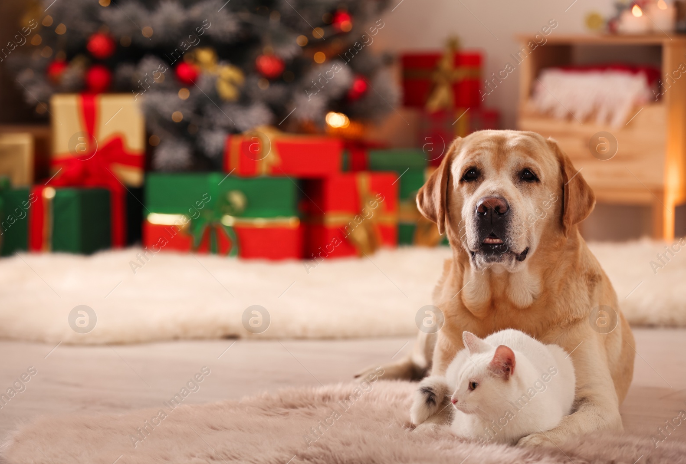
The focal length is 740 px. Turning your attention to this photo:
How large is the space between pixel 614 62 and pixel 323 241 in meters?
2.26

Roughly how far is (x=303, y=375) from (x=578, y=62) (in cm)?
351

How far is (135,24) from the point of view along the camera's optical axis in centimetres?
393

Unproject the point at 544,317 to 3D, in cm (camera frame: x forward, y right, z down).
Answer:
(172, 47, 20)

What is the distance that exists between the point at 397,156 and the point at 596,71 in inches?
49.0

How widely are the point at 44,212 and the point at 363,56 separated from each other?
2.03 m

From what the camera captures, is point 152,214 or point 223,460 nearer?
point 223,460

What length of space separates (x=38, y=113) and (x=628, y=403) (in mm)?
4389

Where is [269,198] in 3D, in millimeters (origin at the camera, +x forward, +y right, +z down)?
(3910, -389, -177)

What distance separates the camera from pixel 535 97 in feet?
14.5

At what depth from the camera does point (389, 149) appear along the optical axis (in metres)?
4.20

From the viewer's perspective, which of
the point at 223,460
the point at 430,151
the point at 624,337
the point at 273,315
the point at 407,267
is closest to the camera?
the point at 223,460

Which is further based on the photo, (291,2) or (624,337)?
(291,2)

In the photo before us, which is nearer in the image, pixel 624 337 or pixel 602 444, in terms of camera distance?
pixel 602 444

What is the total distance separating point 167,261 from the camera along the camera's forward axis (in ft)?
12.4

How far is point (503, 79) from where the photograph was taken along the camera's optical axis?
5114mm

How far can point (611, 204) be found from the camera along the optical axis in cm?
490

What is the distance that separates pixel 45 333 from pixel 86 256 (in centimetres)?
137

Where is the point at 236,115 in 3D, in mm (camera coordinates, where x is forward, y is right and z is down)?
(3901, -563, -618)

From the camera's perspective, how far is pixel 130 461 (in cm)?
144

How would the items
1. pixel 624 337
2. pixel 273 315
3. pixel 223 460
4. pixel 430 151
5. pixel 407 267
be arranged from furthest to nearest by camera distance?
pixel 430 151 → pixel 407 267 → pixel 273 315 → pixel 624 337 → pixel 223 460

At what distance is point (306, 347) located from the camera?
2631mm

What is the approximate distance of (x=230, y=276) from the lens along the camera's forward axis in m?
3.47
